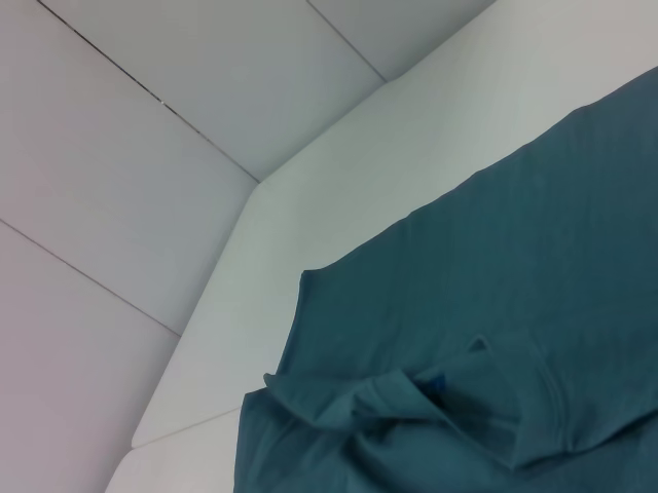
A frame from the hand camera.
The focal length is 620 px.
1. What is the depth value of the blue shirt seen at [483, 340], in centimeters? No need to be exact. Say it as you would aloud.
Forty-six centimetres
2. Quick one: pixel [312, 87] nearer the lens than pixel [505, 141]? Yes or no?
No
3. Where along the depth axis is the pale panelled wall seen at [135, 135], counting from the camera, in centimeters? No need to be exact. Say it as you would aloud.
One hundred eleven centimetres
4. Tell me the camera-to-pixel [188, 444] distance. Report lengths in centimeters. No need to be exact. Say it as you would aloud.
Seventy-six centimetres
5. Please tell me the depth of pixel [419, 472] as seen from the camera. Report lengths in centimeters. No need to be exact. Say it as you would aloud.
Forty-three centimetres
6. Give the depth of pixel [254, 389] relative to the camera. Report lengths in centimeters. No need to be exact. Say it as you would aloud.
Seventy-one centimetres
